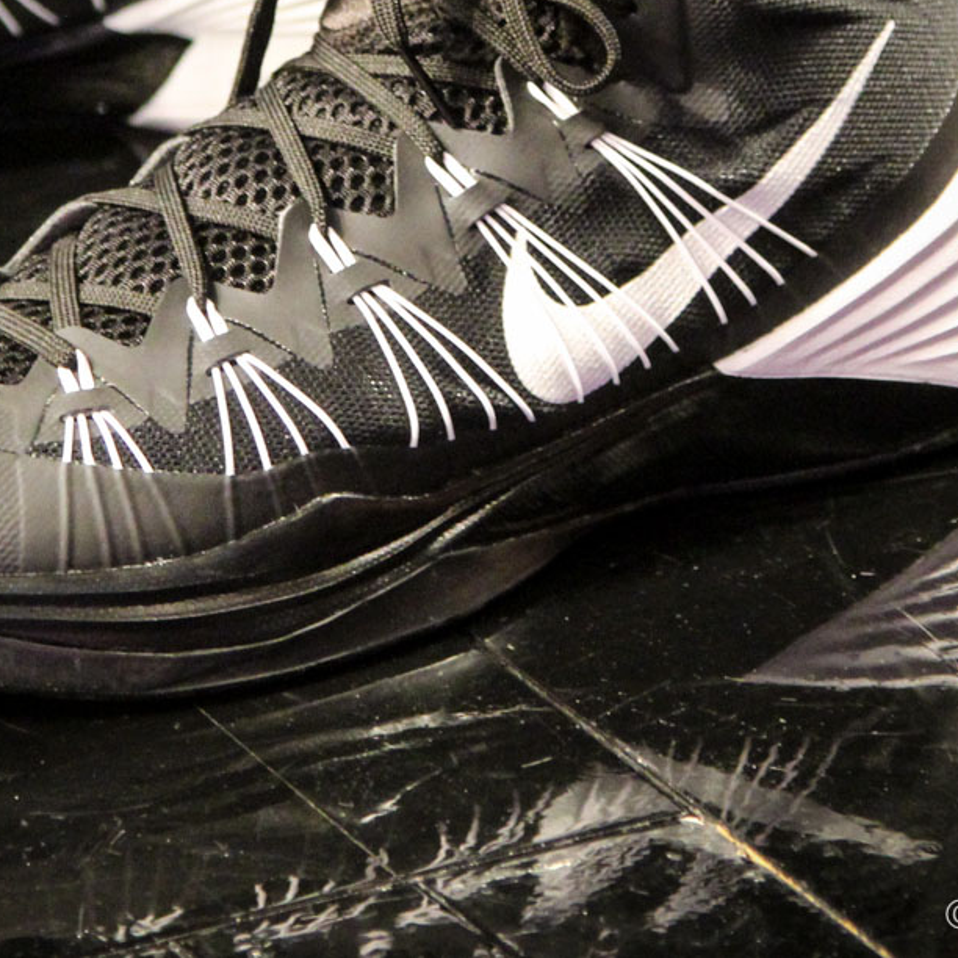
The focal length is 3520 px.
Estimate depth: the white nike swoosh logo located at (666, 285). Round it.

Somewhere near 77cm.

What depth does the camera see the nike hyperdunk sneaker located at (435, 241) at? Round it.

That's 75cm.

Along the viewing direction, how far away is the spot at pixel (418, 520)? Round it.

Approximately 76cm.

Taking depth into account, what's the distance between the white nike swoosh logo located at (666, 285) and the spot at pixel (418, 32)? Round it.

8cm or so.

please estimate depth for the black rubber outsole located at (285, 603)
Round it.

Depth: 74cm.

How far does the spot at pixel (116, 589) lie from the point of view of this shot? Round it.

Roughly 74cm.

